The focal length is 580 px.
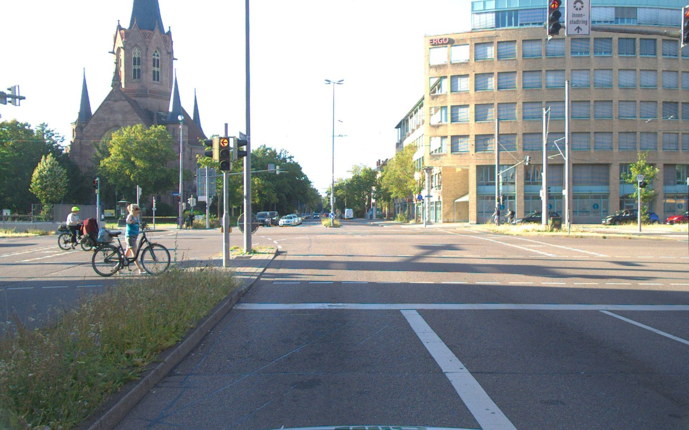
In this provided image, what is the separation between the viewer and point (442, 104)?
7121 centimetres

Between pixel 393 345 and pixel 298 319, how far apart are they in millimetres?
1858

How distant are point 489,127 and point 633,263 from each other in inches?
2165

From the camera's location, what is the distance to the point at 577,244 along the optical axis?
23357mm

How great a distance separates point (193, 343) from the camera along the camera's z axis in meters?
6.33

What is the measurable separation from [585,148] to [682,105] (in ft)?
43.5

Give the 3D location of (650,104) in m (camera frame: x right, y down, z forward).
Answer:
(35.58, -12.16, 68.74)

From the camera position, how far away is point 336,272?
1356 centimetres

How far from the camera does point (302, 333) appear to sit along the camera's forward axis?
722 cm

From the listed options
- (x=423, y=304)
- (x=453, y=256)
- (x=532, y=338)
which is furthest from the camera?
(x=453, y=256)

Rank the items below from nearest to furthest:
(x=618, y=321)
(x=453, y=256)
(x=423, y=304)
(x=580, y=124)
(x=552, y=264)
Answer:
(x=618, y=321) < (x=423, y=304) < (x=552, y=264) < (x=453, y=256) < (x=580, y=124)

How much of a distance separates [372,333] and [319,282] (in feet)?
15.5

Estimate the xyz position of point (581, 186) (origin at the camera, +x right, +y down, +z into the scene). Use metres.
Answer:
(27.43, -2.79, 68.80)

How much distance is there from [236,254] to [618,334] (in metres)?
13.1

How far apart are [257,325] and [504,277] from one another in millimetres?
7031

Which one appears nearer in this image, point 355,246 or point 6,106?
point 355,246

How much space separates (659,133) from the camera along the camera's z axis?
6863cm

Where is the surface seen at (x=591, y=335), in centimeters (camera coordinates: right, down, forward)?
(300, 146, 719)

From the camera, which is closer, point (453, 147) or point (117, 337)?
point (117, 337)

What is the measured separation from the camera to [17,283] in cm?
1260

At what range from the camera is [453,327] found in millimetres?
7593

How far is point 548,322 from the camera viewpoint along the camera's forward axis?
26.2ft

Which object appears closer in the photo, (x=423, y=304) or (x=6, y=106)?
(x=423, y=304)
